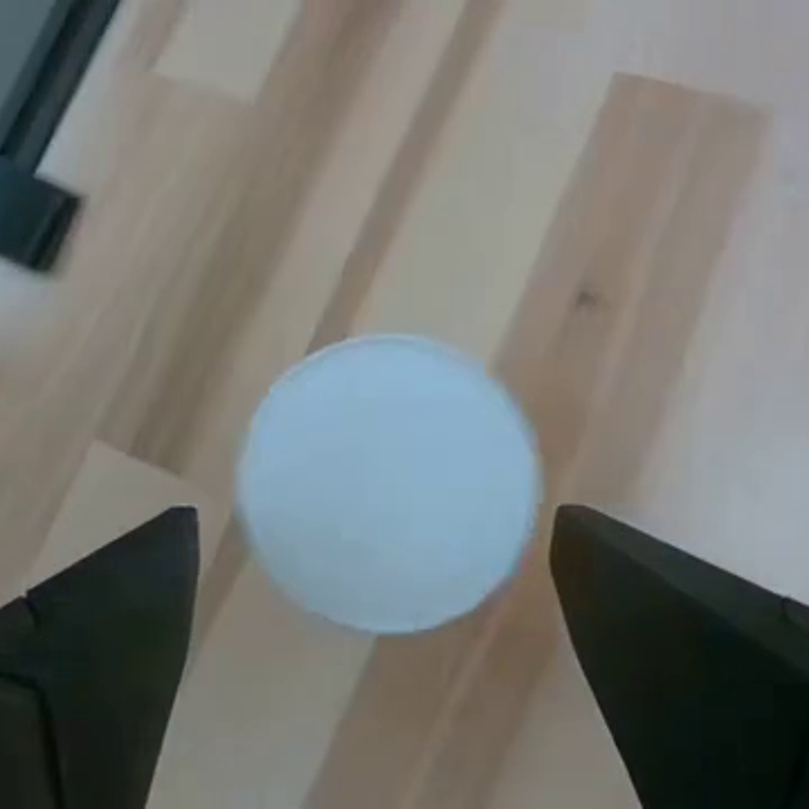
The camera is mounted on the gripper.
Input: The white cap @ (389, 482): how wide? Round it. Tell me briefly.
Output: The real-world width of the white cap @ (389, 482) is close to 5 centimetres.
